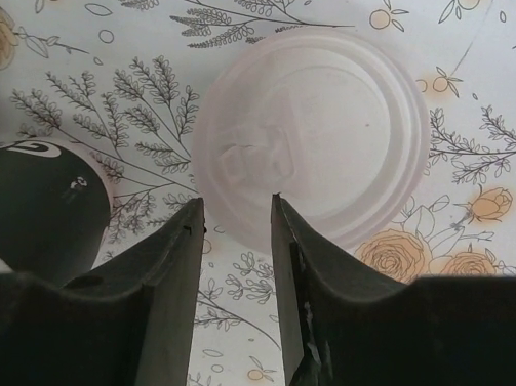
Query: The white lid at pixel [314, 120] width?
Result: approx. 0.102 m
